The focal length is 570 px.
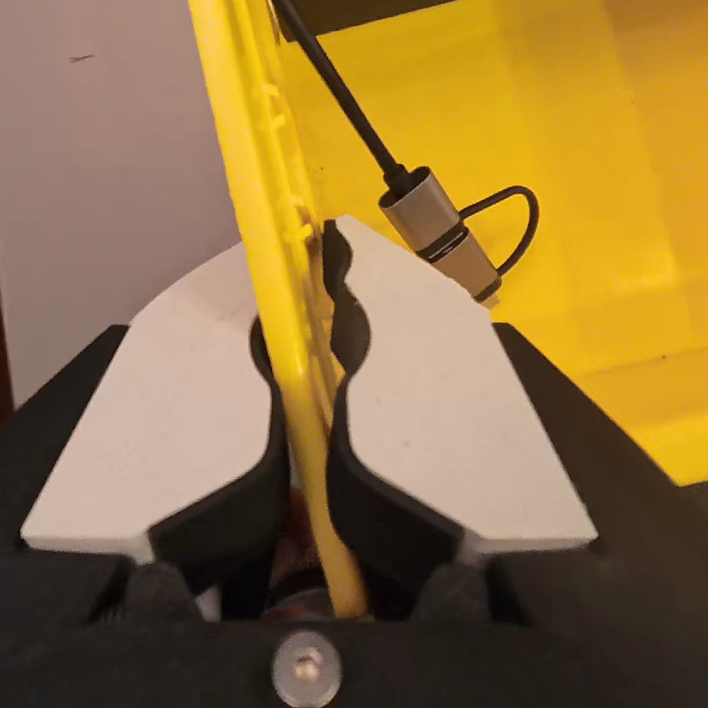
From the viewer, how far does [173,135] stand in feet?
0.599

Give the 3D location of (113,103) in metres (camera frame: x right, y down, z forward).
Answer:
(-0.084, -0.088, 0.181)

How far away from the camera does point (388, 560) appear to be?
0.076 metres

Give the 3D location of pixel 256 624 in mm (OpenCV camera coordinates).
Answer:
(-9, 24, 56)

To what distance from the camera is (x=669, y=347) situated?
190 millimetres

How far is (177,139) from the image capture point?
183mm

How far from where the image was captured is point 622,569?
0.067 meters

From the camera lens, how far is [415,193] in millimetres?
140

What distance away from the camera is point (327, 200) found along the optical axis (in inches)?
7.09

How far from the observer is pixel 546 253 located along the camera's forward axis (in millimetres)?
185

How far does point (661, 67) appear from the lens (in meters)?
0.179
